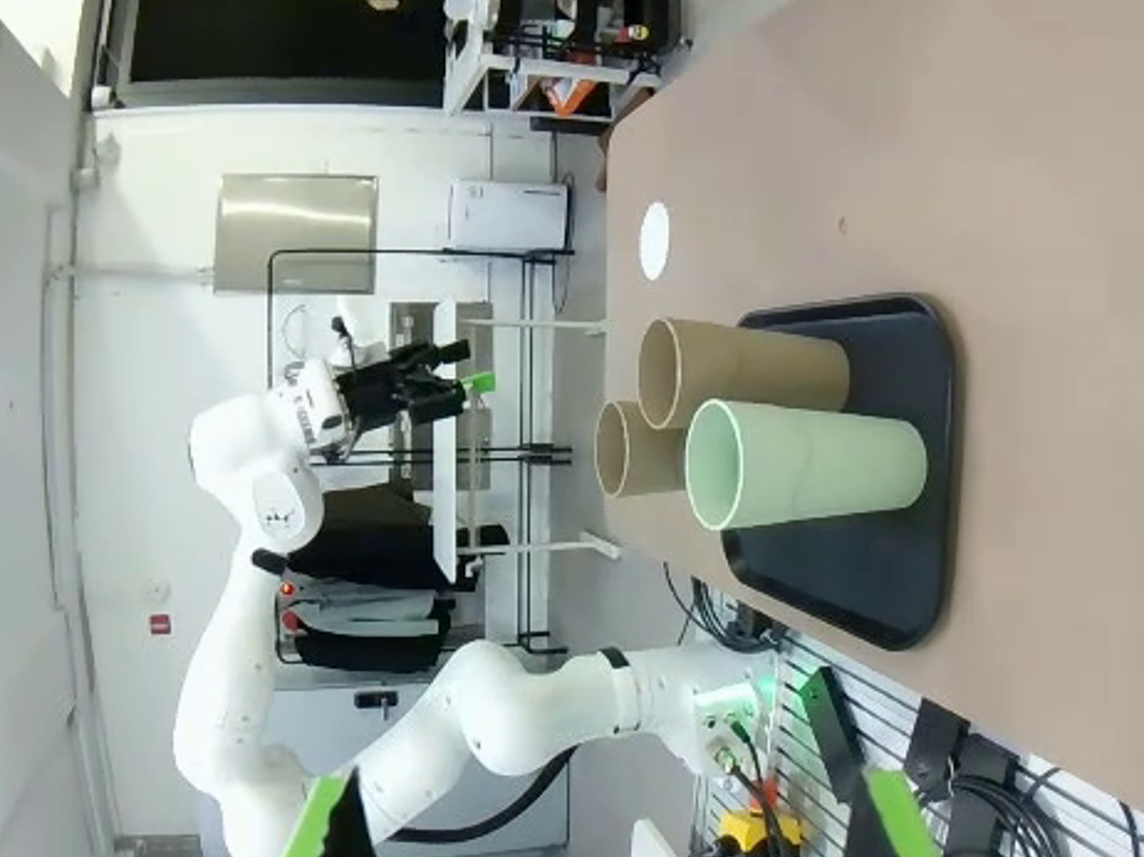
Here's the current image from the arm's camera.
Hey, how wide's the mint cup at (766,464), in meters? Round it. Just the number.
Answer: 0.07
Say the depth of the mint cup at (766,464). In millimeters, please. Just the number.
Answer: 550
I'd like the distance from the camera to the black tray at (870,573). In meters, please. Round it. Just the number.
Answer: 0.67
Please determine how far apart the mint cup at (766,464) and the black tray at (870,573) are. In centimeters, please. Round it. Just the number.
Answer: 18
